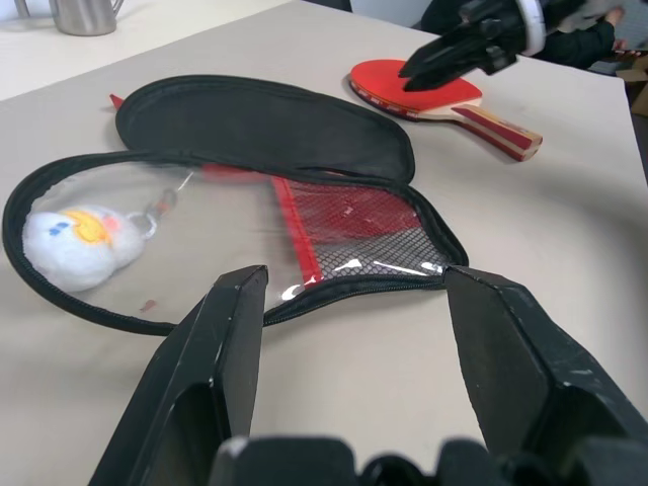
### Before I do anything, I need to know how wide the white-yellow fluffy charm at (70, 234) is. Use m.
0.044 metres

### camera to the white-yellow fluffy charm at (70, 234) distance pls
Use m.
0.205 metres

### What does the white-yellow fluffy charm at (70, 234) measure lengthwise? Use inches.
2.5 inches

